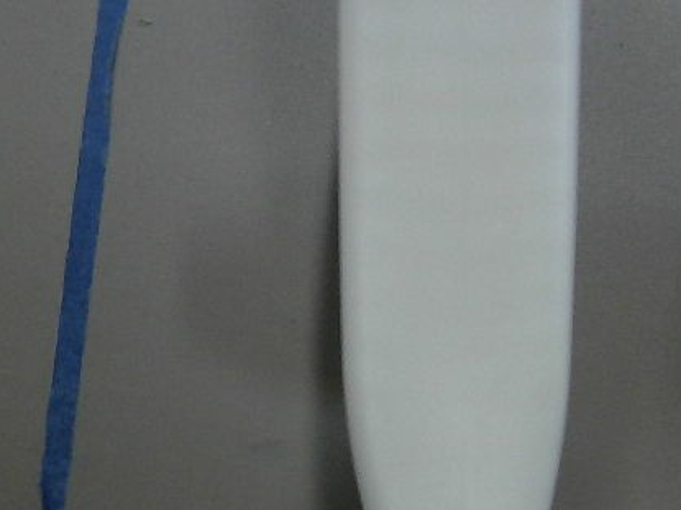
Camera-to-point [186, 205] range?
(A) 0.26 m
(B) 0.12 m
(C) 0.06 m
A
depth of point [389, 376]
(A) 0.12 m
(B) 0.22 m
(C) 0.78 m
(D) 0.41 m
A
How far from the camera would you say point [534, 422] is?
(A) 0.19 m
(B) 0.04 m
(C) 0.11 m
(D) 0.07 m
C
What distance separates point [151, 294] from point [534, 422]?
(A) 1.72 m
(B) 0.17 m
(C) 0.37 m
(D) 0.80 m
B
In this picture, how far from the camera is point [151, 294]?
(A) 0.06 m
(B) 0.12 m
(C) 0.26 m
C
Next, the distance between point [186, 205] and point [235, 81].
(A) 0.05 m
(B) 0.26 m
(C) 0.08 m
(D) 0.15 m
A
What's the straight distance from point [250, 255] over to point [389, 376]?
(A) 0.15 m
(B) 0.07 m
A
